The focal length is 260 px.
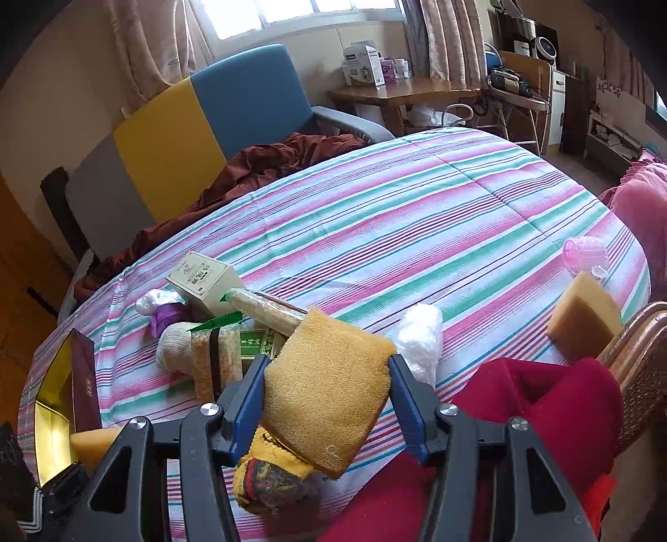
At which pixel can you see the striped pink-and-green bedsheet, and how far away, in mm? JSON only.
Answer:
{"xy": [416, 200], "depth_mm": 328}

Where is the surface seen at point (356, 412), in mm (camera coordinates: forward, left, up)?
(98, -12, -51)

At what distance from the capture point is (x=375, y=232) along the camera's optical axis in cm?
30.6

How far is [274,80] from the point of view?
2.281ft

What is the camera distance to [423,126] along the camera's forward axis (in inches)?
31.28

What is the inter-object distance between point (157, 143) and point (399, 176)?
0.892 meters

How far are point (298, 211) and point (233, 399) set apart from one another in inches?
13.18

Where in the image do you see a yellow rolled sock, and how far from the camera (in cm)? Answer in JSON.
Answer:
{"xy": [266, 475], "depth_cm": 12.3}

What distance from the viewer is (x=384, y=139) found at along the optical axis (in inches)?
21.48

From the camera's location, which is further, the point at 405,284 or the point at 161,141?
the point at 161,141

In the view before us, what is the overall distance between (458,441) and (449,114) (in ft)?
3.745

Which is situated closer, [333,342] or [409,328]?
[333,342]

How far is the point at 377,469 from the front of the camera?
0.501 ft

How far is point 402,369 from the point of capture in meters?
0.102

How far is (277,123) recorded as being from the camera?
793mm

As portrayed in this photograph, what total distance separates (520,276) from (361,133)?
55.4 cm

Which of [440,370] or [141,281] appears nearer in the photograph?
[440,370]

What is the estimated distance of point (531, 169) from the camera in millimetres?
323

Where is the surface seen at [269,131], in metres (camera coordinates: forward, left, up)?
(0.801, 0.217, 0.591)
